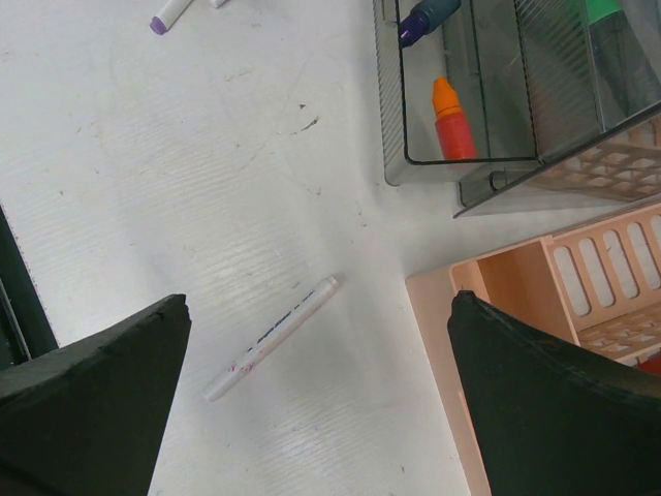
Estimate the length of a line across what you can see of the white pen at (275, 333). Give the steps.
Actual span ≈ 12.4 cm
Edge pixels: (206, 398), (335, 280)
Span in the image = √((335 − 206)² + (398 − 280)²) = 175 px
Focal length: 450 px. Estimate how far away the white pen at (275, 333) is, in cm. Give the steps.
Depth = focal length × actual span / span in the image = 450 × 12.4 / 175 = 31.9 cm
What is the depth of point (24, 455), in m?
0.068
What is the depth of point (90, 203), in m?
0.325
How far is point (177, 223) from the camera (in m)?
0.330
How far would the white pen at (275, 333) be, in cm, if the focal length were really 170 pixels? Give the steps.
Depth = focal length × actual span / span in the image = 170 × 12.4 / 175 = 12.0 cm
